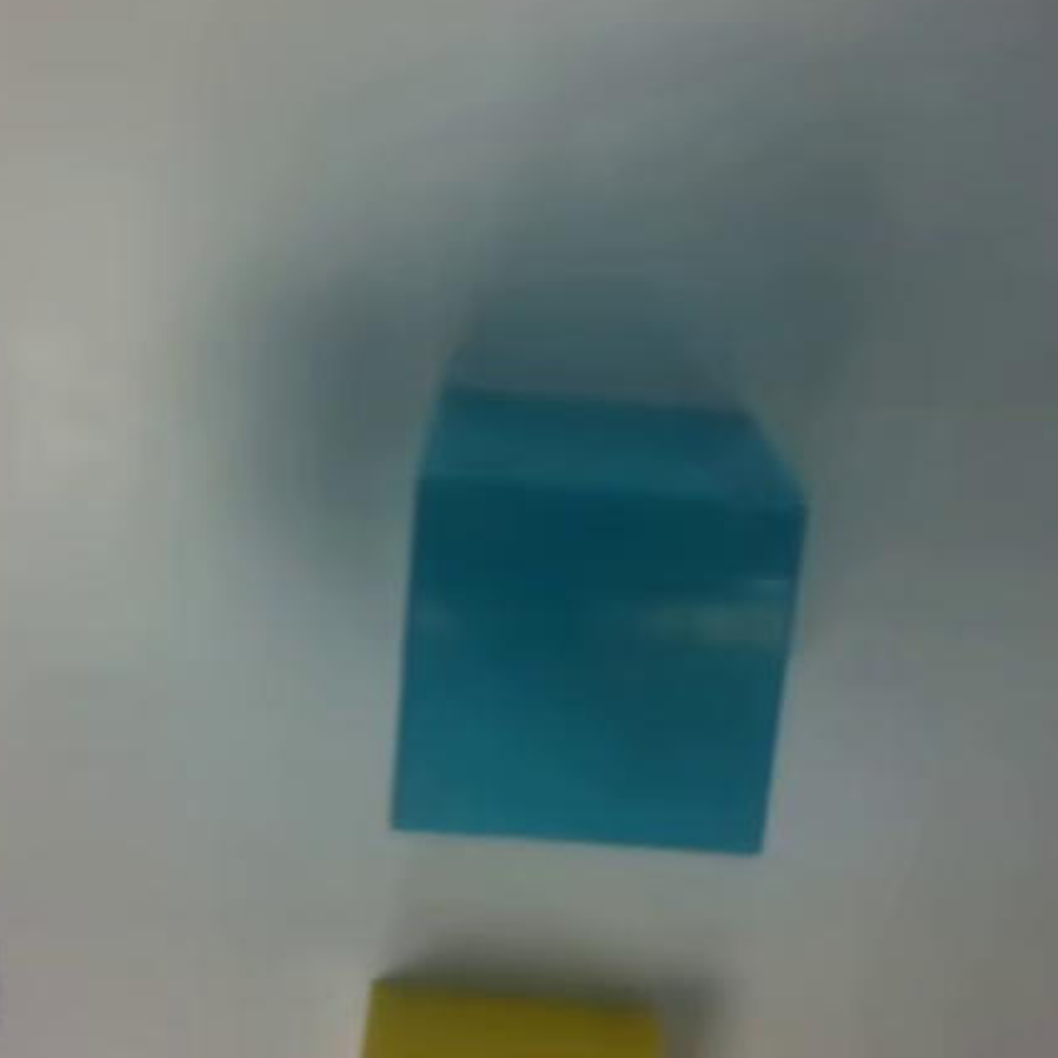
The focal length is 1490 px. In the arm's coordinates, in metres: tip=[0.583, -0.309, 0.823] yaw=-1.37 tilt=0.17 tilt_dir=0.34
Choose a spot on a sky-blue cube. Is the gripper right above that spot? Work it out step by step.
Sky-blue cube: pixel (601, 621)
Going straight down, the gripper lands at: (532, 689)
Gap right in the image ≈ 0.007 m
Gap up in the image ≈ 0.007 m
Image right, in the arm's axes = (cos(yaw), sin(yaw)) = (cos(-1.37), sin(-1.37)) = (0.199, -0.980)
Image up, in the arm's axes = (-sin(yaw), cos(yaw)) = (0.980, 0.199)
Move = gap right * image right + gap up * image up = 0.007 * (0.199, -0.980) + 0.007 * (0.980, 0.199) = (0.008, -0.005) m
Target = tip + move = (0.583, -0.309) + (0.008, -0.005) = (0.591, -0.314) m
Length of the move = sqrt(0.008^2 + (-0.005)^2) = 0.009 m
Lined up (within 0.02 m)? 0.009 < 0.02, so yes
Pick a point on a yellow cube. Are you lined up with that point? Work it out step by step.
Yellow cube: pixel (516, 1024)
Going straight down, the gripper lands at: (532, 689)
Gap right in the image ≈ -0.002 m
Gap up in the image ≈ -0.063 m
Image right, in the arm's axes = (cos(yaw), sin(yaw)) = (cos(-1.37), sin(-1.37)) = (0.199, -0.980)
Image up, in the arm's axes = (-sin(yaw), cos(yaw)) = (0.980, 0.199)
Move = gap right * image right + gap up * image up = -0.002 * (0.199, -0.980) + (-0.063) * (0.980, 0.199) = (-0.062, -0.011) m
Target = tip + move = (0.583, -0.309) + (-0.062, -0.011) = (0.521, -0.320) m
Length of the move = sqrt((-0.062)^2 + (-0.011)^2) = 0.063 m
Lined up (within 0.02 m)? 0.063 >= 0.02, so no
